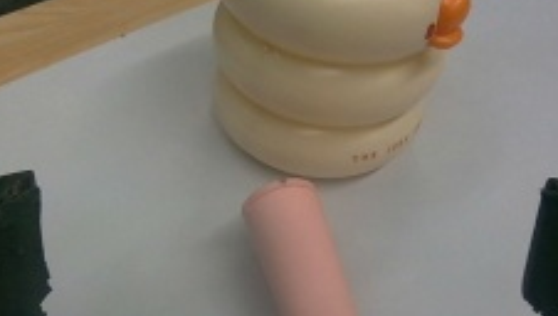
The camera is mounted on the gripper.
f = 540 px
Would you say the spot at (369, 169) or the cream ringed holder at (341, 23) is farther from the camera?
Probably the spot at (369, 169).
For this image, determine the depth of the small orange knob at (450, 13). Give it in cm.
Somewhere near 20cm.
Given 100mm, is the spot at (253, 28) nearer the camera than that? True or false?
false
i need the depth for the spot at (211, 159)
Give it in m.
Depth: 0.26m.
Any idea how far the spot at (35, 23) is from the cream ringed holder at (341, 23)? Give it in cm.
Around 25cm.
